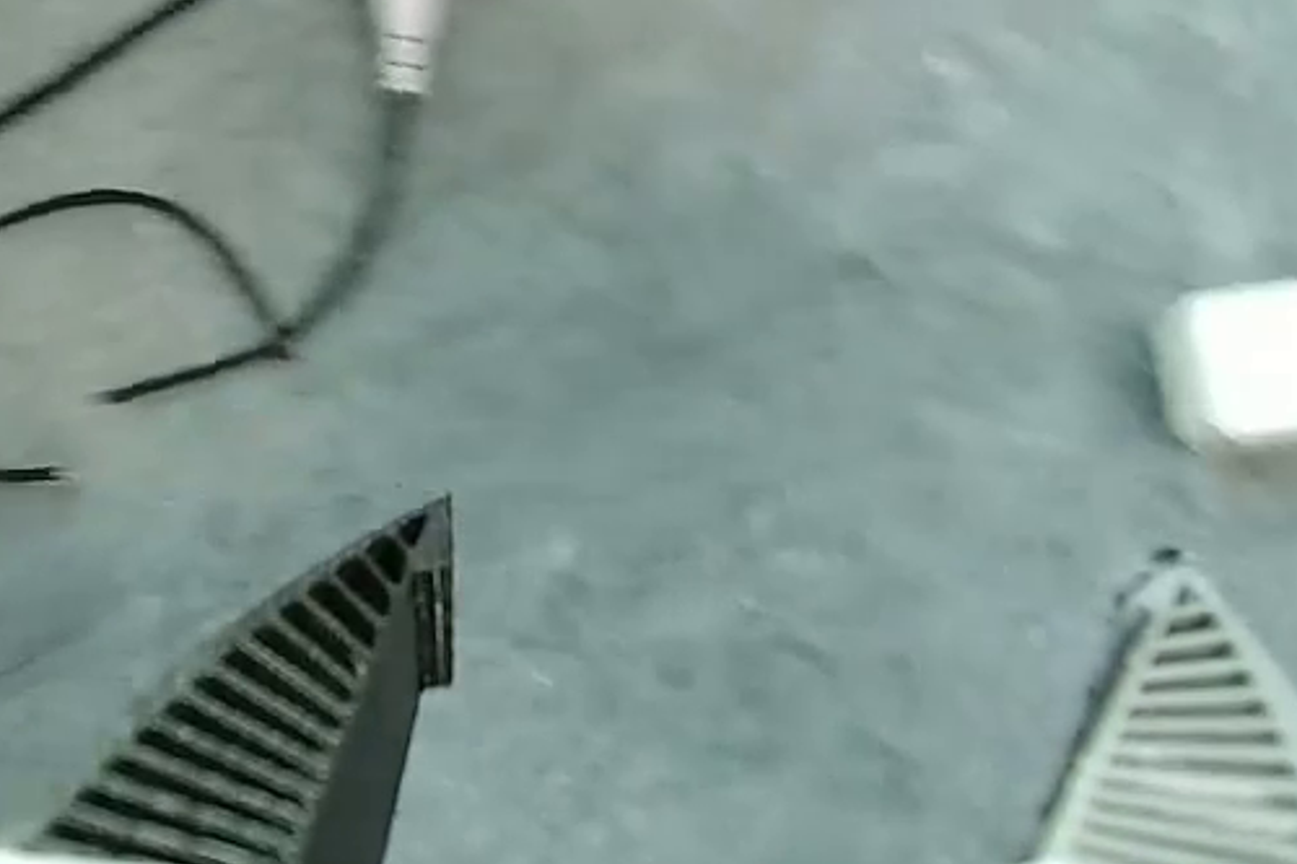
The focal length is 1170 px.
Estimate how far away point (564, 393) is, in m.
0.290
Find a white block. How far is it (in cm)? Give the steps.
Pixel: (1246, 367)
Endpoints: (1240, 284), (1256, 449)
Span in pixels = √((1256 − 1240)² + (449 − 284)²) = 166 px
Actual span ≈ 3.4 cm
Distance from the camera = focal length × actual span / span in pixels = 1170 × 3.4 / 166 = 24.0 cm
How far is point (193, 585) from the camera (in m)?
0.303
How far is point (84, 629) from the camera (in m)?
0.308
